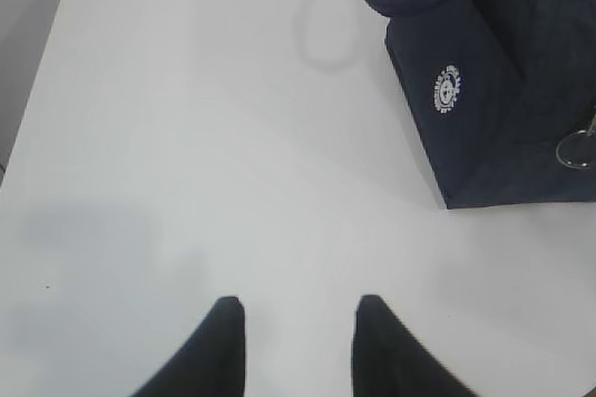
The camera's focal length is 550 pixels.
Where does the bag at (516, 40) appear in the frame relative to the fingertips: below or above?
Above.

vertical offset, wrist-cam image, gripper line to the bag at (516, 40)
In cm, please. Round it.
Up 4 centimeters.

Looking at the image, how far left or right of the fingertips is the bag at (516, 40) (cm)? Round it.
Right 13 centimeters.

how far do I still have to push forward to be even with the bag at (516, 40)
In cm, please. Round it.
23 centimeters.

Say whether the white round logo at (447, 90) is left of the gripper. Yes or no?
No.

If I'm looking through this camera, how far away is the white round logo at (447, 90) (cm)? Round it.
40 centimeters.

